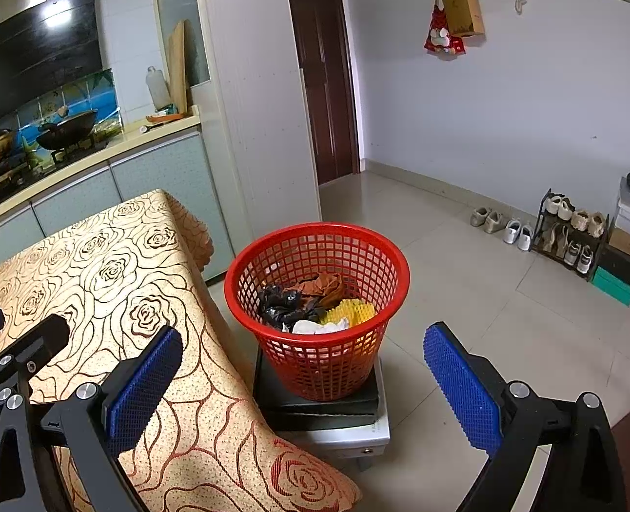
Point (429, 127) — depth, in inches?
69.6 inches
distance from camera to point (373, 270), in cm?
39.7 centimeters
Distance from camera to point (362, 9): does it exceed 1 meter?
yes
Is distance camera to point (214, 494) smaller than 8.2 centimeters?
no
